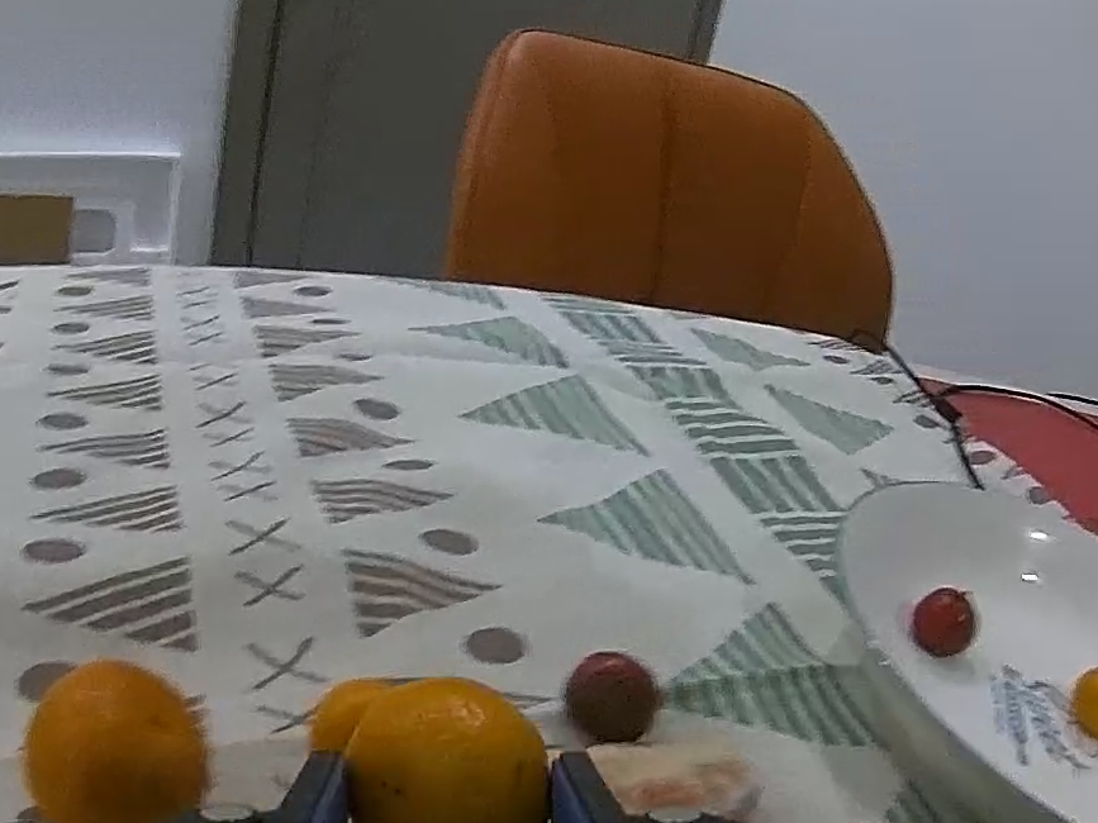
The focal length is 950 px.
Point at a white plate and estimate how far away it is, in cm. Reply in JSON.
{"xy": [1030, 570], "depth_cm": 33.2}
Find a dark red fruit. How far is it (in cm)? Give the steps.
Position in the image: (614, 697)
Opposite edges: (569, 677), (652, 718)
Apparent span = √((652 − 569)² + (718 − 677)²) = 93 px
Real span ≈ 2.5 cm
Distance from the camera = focal length × real span ÷ apparent span = 950 × 2.5 ÷ 93 = 25.5 cm
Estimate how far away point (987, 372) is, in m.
1.04
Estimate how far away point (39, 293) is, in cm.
42.7
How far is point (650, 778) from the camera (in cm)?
21.5
